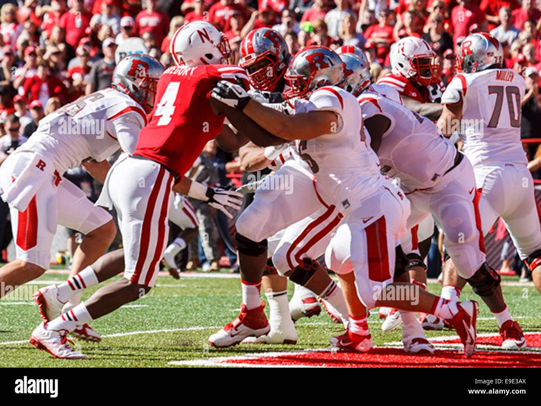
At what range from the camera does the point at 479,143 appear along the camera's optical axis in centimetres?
643

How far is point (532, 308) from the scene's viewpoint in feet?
25.6

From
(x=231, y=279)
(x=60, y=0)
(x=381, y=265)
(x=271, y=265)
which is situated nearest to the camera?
(x=381, y=265)

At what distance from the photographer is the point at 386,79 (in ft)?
21.3

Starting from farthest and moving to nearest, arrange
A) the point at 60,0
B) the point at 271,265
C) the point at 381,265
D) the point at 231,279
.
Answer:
the point at 60,0 > the point at 231,279 > the point at 271,265 > the point at 381,265

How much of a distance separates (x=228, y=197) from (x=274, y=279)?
98 cm

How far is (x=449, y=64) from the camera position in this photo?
11.1 meters

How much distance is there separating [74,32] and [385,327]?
10.5 meters

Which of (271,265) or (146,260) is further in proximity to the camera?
(271,265)

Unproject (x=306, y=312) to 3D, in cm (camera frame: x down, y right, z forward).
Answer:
(76, 25, 654)

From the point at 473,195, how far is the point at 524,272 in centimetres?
482

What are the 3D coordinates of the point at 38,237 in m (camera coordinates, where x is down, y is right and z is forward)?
(0.21, -1.38, 5.60)

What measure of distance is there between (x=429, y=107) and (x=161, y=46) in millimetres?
8353

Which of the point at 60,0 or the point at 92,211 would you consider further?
the point at 60,0

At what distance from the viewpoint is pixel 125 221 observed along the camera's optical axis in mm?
5051

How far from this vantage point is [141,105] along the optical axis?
18.9 ft

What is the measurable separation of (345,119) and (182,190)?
1.01m

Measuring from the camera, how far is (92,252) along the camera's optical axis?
6.22 metres

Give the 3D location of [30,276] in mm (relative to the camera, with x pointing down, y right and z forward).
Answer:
(436, -1432, 5597)

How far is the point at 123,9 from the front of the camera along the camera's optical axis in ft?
50.0

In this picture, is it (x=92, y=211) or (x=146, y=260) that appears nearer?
(x=146, y=260)

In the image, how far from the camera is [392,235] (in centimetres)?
503

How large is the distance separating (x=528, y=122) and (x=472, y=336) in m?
6.61
